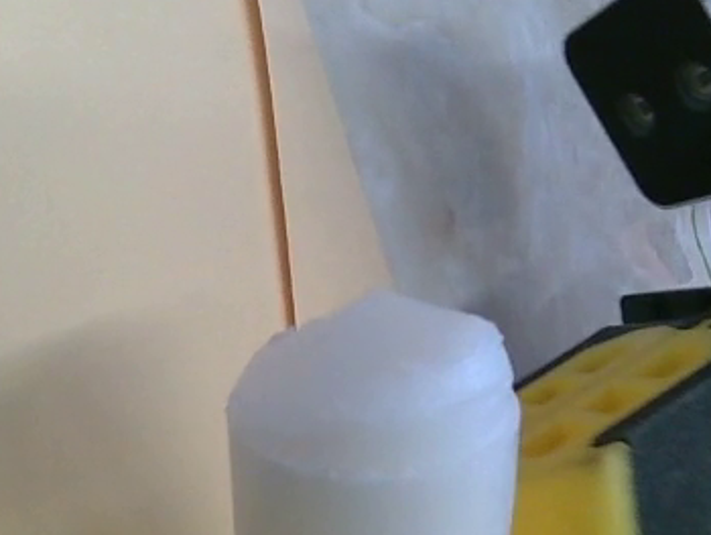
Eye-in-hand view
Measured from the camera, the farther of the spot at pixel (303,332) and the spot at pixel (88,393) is the spot at pixel (88,393).
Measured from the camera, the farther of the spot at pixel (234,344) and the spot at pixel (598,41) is the spot at pixel (598,41).
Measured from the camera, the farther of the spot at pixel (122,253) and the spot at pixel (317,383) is the spot at pixel (122,253).
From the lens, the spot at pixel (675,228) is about 15.3 inches away.
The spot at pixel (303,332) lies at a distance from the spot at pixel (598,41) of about 4.5 inches.
